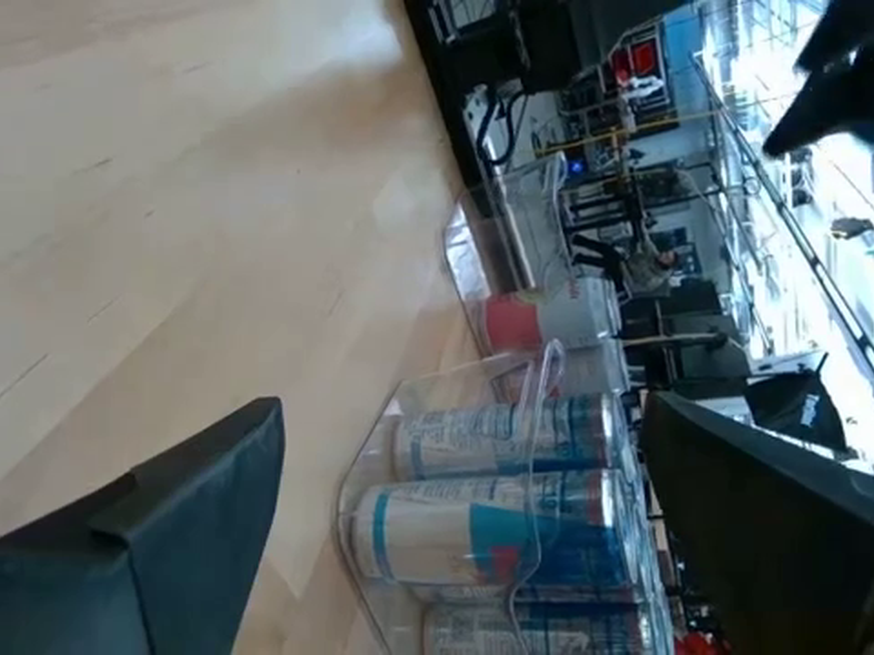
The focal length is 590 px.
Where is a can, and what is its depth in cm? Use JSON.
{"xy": [459, 443], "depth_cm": 33.9}
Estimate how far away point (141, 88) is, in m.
0.234
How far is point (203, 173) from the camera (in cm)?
25.9
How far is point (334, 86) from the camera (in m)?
0.396
